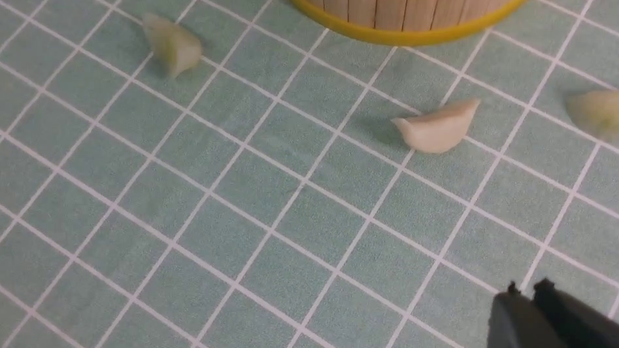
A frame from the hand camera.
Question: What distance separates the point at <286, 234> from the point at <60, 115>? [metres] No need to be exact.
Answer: Best guess: 0.18 meters.

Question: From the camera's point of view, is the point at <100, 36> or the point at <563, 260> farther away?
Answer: It's the point at <100, 36>.

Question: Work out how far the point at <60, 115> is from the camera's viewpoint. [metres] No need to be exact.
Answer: The camera is 0.41 meters from the point at <60, 115>.

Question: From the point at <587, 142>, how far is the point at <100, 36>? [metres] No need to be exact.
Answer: I'd say 0.34 meters.

